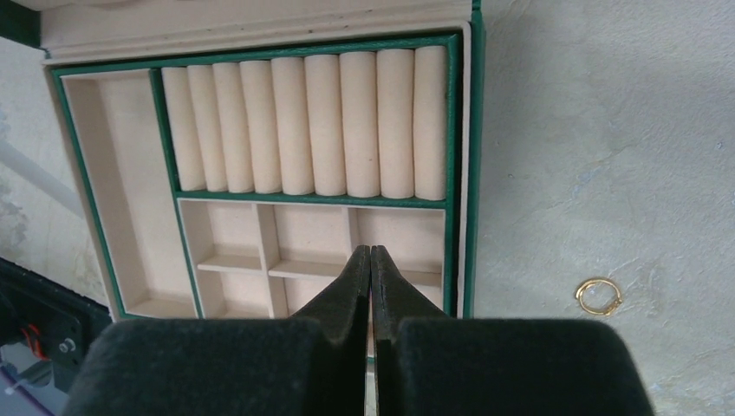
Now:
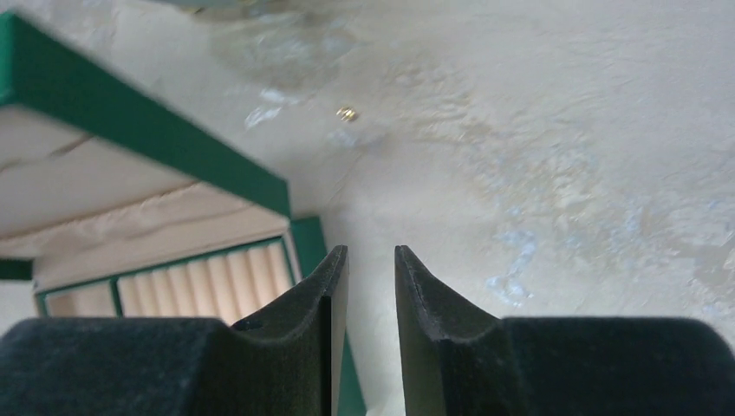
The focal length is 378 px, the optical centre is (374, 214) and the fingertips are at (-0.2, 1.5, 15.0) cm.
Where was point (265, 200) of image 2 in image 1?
out of view
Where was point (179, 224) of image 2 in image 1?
out of view
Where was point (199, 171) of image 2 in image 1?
out of view
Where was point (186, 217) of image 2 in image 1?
out of view
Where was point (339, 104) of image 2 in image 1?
out of view
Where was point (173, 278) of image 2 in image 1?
[247, 77]
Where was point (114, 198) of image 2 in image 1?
out of view
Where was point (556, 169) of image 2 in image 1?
out of view
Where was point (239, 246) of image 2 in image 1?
[368, 40]
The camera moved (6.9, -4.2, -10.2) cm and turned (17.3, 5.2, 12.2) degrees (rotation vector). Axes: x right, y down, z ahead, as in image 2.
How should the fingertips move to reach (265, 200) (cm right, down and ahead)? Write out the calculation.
Same point in image 1: out of view, so can't triangulate
Depth: about 22.6 cm
Right of the camera = (x - centre x) * depth / focal length = (265 - 374) * 22.6 / 378 = -6.5 cm
Down from the camera = (y - centre y) * depth / focal length = (200 - 214) * 22.6 / 378 = -0.8 cm
Offset = (right, down, depth) - fingertips = (-6.5, -0.8, 22.6) - (-0.2, 1.5, 15.0) = (-6.3, -2.3, 7.6) cm
Is that point where the fingertips would close? no
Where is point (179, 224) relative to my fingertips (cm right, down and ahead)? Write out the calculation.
Same point in image 1: out of view, so can't triangulate
Depth: about 26.6 cm
Right of the camera = (x - centre x) * depth / focal length = (179 - 374) * 26.6 / 378 = -13.7 cm
Down from the camera = (y - centre y) * depth / focal length = (224 - 214) * 26.6 / 378 = 0.7 cm
Offset = (right, down, depth) - fingertips = (-13.7, 0.7, 26.6) - (-0.2, 1.5, 15.0) = (-13.5, -0.8, 11.6) cm
Is that point where the fingertips would close? no
